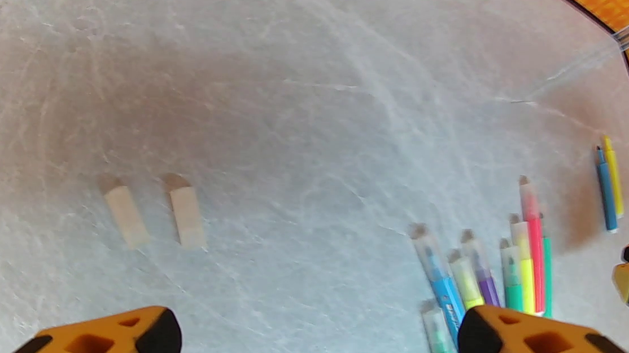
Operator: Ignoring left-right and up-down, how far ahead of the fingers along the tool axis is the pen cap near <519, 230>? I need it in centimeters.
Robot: Estimated 16.0 centimeters.
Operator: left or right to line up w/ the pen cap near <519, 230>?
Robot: Pretty sure it's right.
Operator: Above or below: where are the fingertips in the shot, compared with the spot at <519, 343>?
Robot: The fingertips appear above the spot at <519, 343> in the shot.
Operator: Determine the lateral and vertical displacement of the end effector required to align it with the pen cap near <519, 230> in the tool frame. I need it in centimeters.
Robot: You'd move 20.4 centimeters to the right and 13.1 centimeters down.
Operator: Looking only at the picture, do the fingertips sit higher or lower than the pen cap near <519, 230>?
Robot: In the picture, the fingertips appear lower than the pen cap near <519, 230>.
